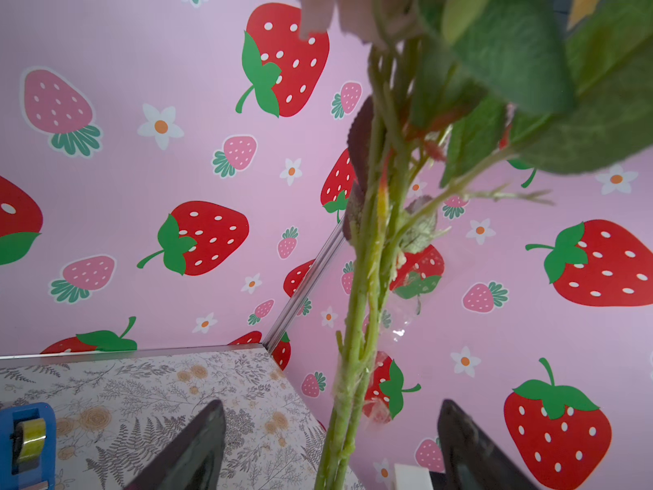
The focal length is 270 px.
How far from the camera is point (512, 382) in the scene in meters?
0.573

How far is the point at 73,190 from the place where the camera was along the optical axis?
0.382m

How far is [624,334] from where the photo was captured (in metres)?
0.505

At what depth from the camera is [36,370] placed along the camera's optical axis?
439 millimetres

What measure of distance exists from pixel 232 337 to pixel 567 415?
31.33 inches

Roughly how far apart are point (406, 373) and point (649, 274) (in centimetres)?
52.4

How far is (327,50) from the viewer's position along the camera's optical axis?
54.9 cm

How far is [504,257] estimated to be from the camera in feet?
2.082

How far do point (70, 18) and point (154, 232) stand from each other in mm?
277

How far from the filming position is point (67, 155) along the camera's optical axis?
0.361 m

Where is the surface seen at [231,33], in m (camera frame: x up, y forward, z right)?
(0.294, 0.424, -0.141)

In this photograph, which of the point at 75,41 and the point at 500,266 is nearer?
the point at 75,41

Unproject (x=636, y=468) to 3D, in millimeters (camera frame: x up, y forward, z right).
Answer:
(-374, 459, 558)

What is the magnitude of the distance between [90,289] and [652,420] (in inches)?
39.36

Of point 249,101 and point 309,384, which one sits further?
point 309,384

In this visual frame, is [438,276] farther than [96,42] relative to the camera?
Yes

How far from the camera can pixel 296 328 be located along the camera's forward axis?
873 mm

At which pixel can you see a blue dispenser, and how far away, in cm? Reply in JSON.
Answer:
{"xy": [16, 444], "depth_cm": 31.8}
